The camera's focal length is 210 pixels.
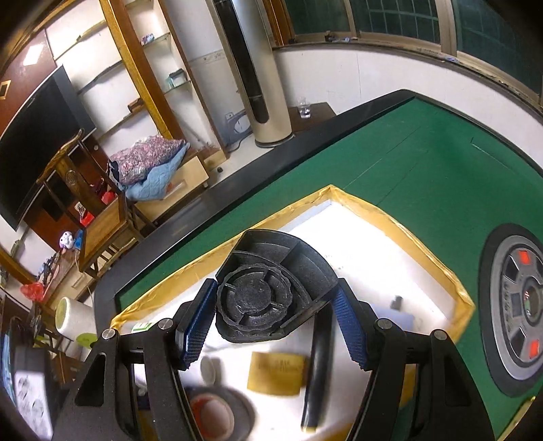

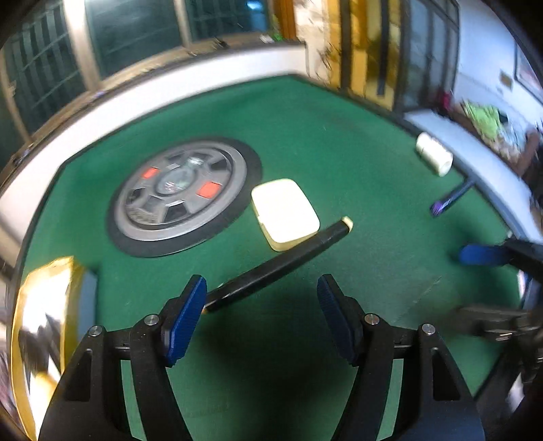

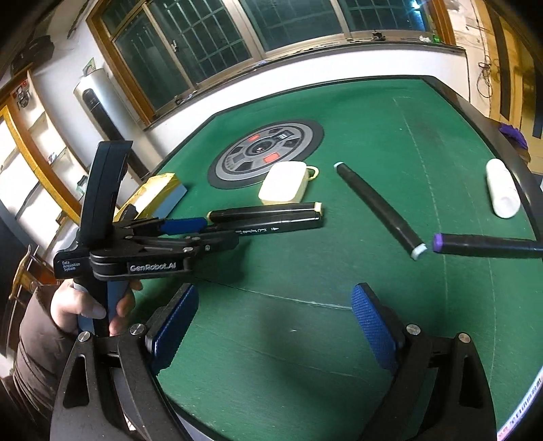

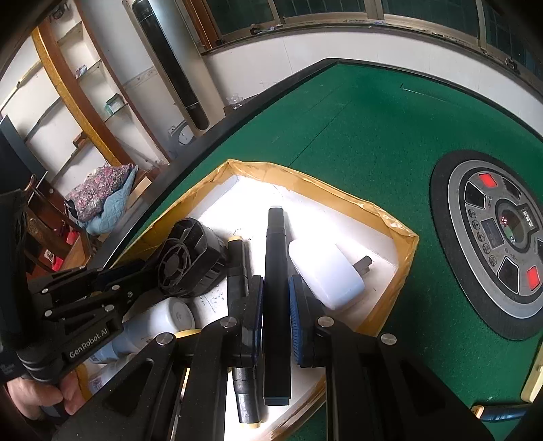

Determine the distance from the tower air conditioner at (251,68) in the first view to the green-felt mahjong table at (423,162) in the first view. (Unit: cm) 147.7
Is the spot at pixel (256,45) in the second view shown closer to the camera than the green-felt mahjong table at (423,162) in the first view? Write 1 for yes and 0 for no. 0
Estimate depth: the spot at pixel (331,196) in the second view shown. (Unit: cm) 21.2
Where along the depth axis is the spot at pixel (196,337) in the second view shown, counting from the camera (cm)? 13.7
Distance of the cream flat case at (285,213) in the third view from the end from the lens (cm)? 17.5
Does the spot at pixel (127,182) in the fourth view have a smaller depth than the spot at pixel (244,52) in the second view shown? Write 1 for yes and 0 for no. 0
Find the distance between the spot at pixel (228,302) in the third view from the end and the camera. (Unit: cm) 14.9
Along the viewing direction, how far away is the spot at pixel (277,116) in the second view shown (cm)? 35.3
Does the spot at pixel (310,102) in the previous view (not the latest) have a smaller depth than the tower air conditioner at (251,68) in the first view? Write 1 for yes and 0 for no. 1
